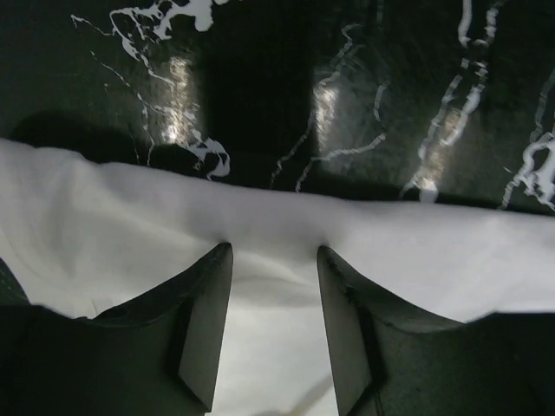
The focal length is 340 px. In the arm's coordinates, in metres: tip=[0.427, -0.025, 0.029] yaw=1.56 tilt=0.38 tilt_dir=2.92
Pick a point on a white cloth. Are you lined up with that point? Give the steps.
White cloth: at (93, 234)
Where the gripper would land: (273, 250)
Error right in the picture ≈ -0.077 m
Error up in the picture ≈ 0.010 m
Picture right, in the arm's axes = (cos(yaw), sin(yaw)) = (cos(1.56), sin(1.56)) = (0.011, 1.000)
Picture up, in the arm's axes = (-sin(yaw), cos(yaw)) = (-1.000, 0.011)
Move = error right × picture right + error up × picture up = -0.077 × (0.011, 1.000) + 0.010 × (-1.000, 0.011) = (-0.011, -0.077) m
Target = tip + move = (0.427, -0.025) + (-0.011, -0.077) = (0.416, -0.102) m
Distance to move = √((-0.011)² + (-0.077)²) = 0.078 m
Lined up (within 0.02 m)? 0.078 ≥ 0.02, so no
